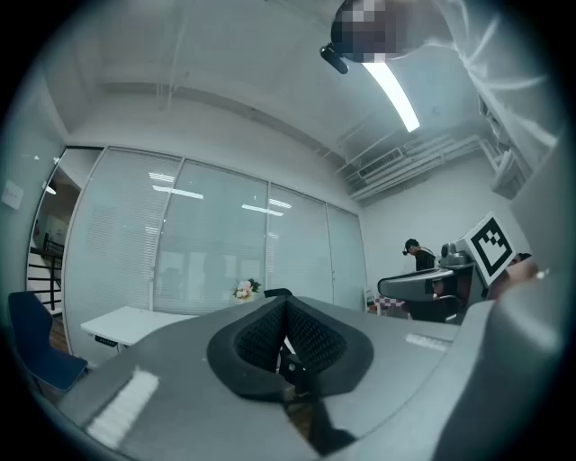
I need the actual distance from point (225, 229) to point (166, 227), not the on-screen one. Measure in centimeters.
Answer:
Looks like 55.7 centimeters.
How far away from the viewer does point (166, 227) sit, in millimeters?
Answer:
Point (166, 227) sits about 993 millimeters away.
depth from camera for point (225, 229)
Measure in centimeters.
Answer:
Somewhere near 129.8 centimeters.
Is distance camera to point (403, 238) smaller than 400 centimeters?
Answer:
Yes.
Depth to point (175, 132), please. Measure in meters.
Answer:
1.159 meters, roughly.
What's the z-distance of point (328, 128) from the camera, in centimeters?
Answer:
Depth: 194.1 centimeters.
